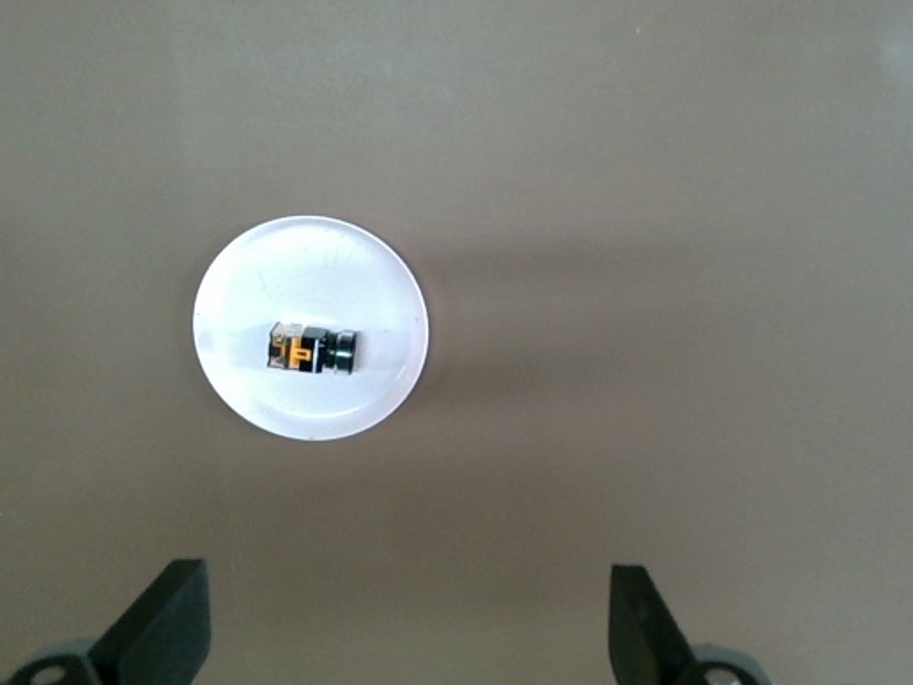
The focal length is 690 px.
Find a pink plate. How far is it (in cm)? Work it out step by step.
Position in the image: (243, 354)
Endpoints: (193, 328), (429, 328)
Size in pixels = 429 - 193 = 236 px
Physical size ≈ 18.6 cm
Depth = focal length * physical size / size in pixels = 690 * 18.6 / 236 = 54.4 cm
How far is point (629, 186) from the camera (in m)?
0.547
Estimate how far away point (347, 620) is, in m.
0.633
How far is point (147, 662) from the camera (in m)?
0.120
